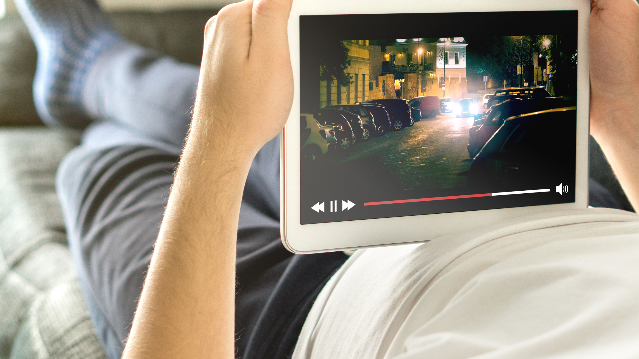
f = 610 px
Distance of the white tablet @ (431, 111) from the lens?
(A) 29 cm
(B) 47 cm
(B)
